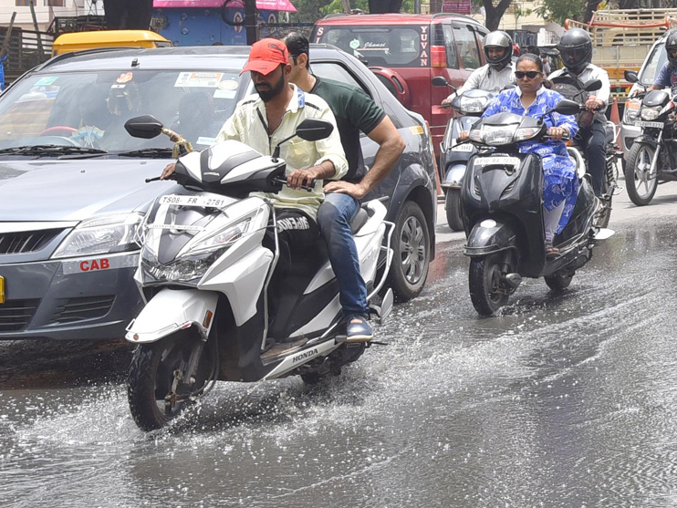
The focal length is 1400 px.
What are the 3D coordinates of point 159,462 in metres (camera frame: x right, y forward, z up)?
(-0.70, 5.47, -0.81)

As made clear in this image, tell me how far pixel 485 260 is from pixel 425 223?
89 centimetres

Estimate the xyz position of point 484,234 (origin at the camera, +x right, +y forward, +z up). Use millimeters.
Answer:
(896, 8535, 117)

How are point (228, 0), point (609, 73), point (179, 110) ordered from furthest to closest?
1. point (228, 0)
2. point (609, 73)
3. point (179, 110)

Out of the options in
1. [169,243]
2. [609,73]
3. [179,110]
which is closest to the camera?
[169,243]

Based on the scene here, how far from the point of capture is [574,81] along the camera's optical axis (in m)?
11.1

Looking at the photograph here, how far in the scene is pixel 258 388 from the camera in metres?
6.93

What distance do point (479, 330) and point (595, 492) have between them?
326 centimetres

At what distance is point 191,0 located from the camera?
4303 cm

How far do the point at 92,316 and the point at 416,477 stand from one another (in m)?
2.22

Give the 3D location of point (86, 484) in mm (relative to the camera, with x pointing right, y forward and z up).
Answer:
(-925, 5186, -847)

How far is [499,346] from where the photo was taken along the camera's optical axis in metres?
7.67

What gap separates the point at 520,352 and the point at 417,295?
199cm

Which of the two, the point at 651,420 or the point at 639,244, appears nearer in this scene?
the point at 651,420

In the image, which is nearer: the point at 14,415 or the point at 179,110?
the point at 14,415

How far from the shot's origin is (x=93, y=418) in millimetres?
6218

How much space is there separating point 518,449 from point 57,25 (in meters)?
30.3

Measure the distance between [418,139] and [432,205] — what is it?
0.51 m

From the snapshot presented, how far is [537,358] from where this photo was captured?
7283mm

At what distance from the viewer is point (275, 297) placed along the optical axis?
21.4 feet

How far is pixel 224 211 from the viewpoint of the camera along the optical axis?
235 inches

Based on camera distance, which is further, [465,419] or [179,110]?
[179,110]

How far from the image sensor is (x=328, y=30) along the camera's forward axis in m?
18.6
